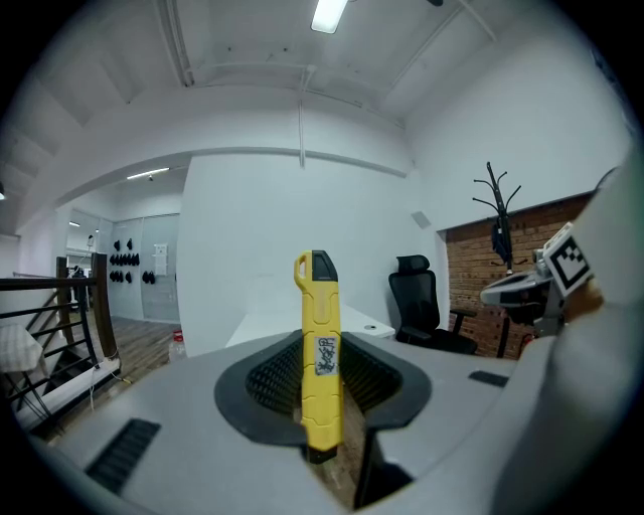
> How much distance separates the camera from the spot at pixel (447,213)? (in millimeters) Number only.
1372
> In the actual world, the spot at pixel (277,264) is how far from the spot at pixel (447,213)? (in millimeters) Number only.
1830
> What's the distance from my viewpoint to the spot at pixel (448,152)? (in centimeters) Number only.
122.8
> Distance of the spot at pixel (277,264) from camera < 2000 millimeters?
Yes
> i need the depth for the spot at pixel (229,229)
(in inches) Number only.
43.3
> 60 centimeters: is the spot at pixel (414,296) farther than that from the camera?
Yes
